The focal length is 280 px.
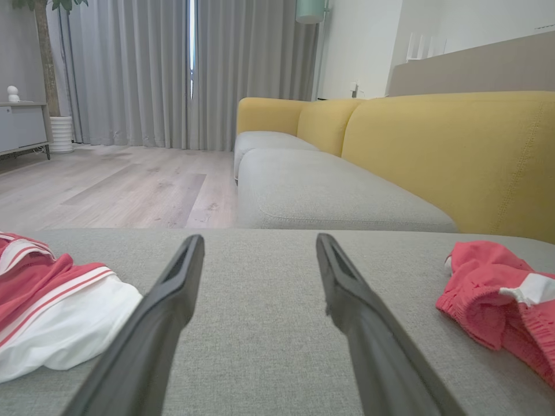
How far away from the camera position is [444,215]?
2.631 feet

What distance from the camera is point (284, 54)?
348.0 centimetres

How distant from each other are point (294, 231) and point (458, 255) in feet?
0.794

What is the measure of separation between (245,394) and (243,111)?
9.375 feet

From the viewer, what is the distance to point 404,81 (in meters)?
1.722

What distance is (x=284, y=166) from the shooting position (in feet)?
3.573

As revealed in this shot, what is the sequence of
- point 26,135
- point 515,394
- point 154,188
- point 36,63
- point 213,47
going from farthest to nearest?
point 213,47
point 36,63
point 26,135
point 154,188
point 515,394

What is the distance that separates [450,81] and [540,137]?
0.831 meters

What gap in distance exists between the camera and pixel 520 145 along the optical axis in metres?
0.693

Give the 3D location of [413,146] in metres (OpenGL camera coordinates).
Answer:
(0.492, 0.223, -1.063)

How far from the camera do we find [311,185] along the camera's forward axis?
33.43 inches

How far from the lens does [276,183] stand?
88.1 cm

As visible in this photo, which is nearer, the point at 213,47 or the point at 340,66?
the point at 340,66

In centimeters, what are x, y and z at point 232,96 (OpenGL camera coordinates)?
(-56.5, 138.7, -352.7)

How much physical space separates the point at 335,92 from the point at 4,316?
2.967 m

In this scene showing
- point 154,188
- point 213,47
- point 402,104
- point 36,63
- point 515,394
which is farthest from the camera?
point 213,47

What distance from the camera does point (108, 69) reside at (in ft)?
10.527

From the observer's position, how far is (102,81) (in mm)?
3237

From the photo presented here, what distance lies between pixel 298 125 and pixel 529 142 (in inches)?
89.76

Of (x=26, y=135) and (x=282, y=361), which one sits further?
(x=26, y=135)

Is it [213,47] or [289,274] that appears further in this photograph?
[213,47]

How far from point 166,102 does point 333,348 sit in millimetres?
3750

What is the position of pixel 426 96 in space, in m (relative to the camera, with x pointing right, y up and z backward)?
(0.580, 0.435, -1.144)
